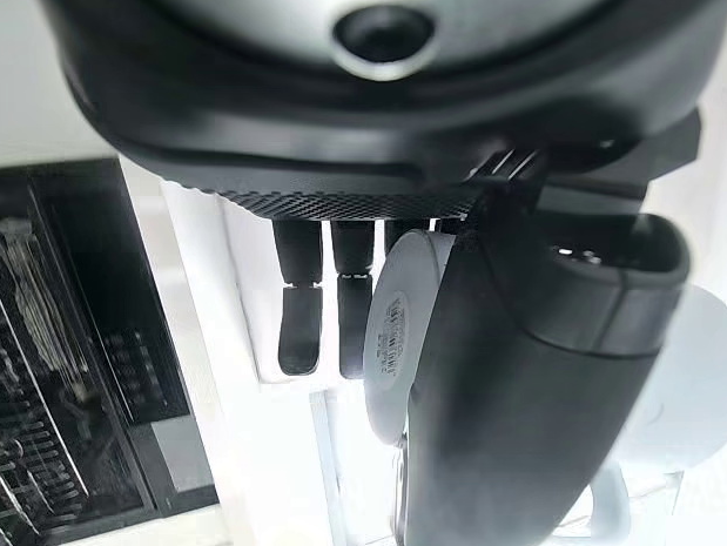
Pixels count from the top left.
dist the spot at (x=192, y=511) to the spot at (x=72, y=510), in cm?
It comes to 18 cm.
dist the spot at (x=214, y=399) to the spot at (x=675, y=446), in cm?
It comes to 56 cm.
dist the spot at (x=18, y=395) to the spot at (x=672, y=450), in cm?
It comes to 71 cm.
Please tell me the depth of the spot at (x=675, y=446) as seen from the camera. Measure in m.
Roughly 0.10 m.
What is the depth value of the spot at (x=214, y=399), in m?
Looks like 0.54 m.
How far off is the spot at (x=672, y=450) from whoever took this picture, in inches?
It's 4 in away.
